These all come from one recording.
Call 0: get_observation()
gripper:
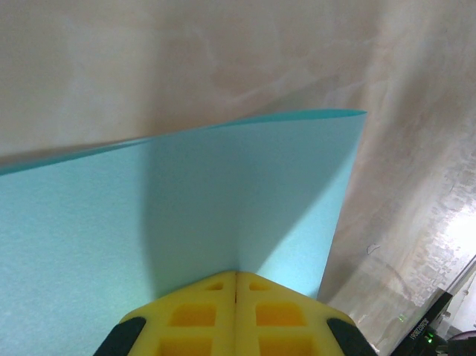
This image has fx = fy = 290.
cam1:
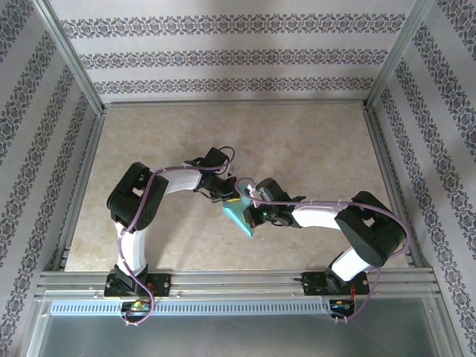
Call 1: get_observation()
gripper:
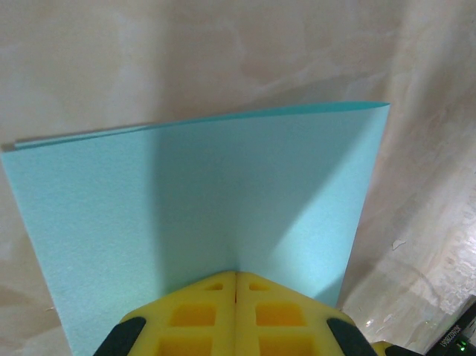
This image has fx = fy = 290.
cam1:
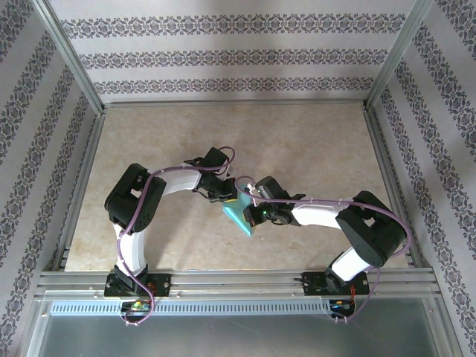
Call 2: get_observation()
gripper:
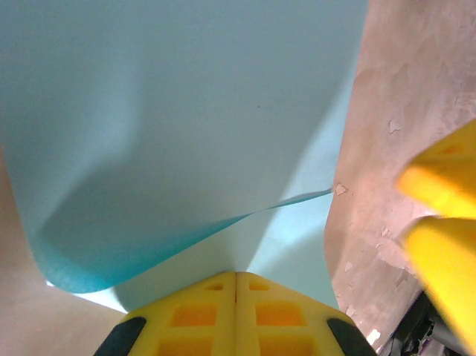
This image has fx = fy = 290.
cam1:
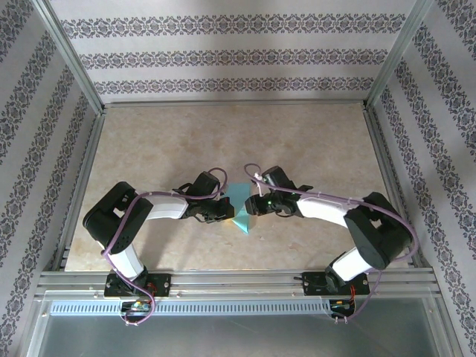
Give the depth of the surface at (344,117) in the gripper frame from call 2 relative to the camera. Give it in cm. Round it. About 11 cm.
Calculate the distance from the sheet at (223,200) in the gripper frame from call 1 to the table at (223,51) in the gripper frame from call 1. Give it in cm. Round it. My estimate is 4 cm.
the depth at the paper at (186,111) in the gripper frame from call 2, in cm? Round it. 7 cm from the camera.
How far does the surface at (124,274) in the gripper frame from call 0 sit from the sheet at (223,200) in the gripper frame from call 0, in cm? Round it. It's about 3 cm.
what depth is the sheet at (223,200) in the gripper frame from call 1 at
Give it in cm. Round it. The camera is 8 cm from the sheet at (223,200) in the gripper frame from call 1.
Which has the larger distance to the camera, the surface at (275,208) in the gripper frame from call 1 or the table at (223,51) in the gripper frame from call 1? Looks like the surface at (275,208) in the gripper frame from call 1.
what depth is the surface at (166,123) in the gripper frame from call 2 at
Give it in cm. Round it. Its depth is about 7 cm.
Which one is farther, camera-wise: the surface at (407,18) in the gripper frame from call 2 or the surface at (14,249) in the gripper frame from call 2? The surface at (407,18) in the gripper frame from call 2 is further away.
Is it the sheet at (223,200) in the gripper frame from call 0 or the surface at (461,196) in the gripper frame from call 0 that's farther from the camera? It's the surface at (461,196) in the gripper frame from call 0.
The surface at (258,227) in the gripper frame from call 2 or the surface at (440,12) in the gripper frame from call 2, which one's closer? The surface at (258,227) in the gripper frame from call 2, I think.
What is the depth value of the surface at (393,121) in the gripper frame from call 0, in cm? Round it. It's about 12 cm away.
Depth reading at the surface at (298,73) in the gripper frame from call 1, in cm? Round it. The surface at (298,73) in the gripper frame from call 1 sits about 8 cm away.
